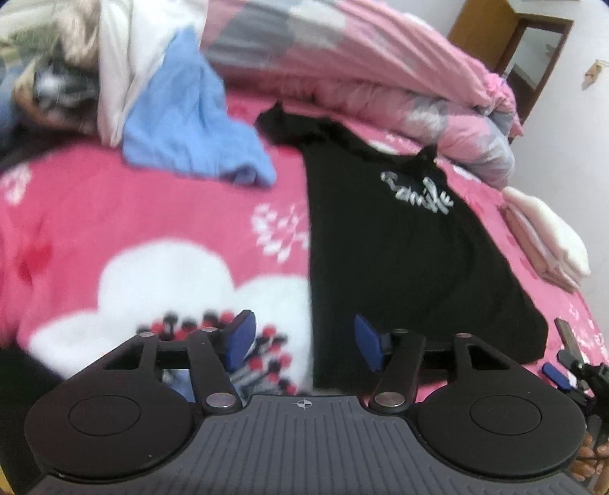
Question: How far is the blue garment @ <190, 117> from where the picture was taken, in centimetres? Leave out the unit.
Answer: 33.8

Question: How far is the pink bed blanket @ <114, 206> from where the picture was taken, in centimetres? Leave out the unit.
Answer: 22.1

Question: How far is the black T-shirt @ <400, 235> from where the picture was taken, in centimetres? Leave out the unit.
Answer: 35.5

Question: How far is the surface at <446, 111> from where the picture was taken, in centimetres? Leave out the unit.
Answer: 69.5

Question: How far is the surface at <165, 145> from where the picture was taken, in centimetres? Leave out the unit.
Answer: 29.2

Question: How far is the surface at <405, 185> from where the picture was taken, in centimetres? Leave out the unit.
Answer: 49.4

